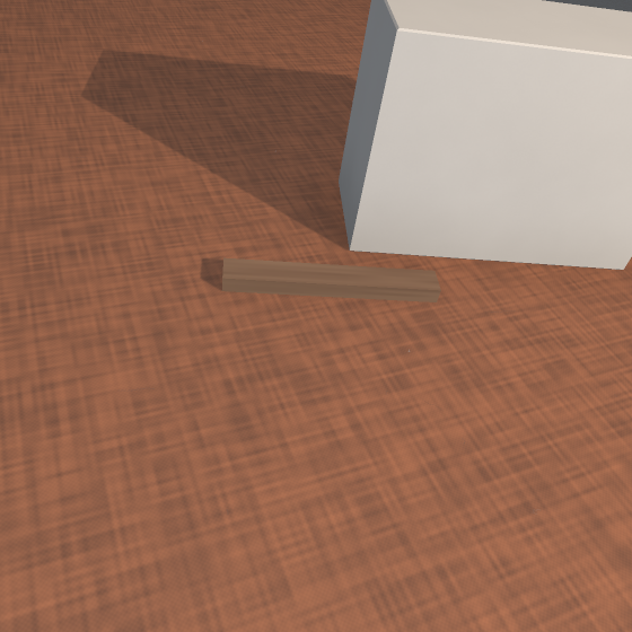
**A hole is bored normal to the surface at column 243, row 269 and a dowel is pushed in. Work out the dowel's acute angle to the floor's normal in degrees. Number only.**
0

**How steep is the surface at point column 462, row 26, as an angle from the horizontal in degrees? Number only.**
0

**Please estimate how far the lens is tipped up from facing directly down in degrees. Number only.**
47

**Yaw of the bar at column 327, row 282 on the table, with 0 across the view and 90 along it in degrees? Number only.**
4

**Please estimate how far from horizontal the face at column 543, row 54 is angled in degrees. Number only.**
89

